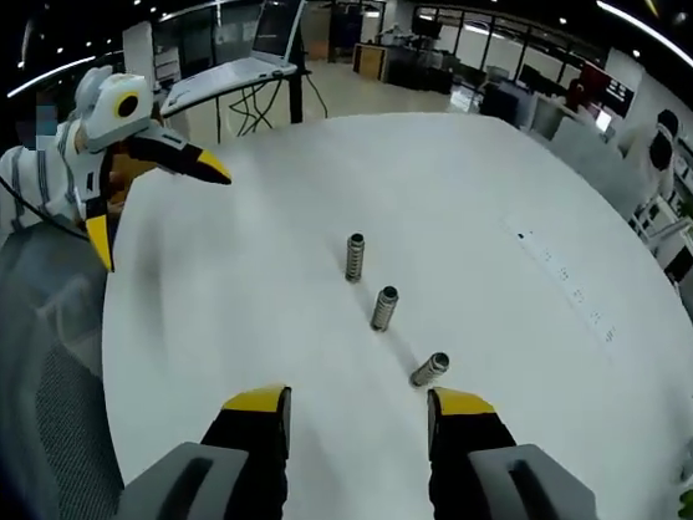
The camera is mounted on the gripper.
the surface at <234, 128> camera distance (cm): 241
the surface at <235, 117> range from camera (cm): 262
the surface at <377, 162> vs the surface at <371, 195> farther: surface at <377, 162>
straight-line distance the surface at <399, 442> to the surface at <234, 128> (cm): 301
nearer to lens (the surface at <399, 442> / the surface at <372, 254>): surface at <399, 442>
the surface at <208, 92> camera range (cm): 36
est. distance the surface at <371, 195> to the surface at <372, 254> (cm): 11
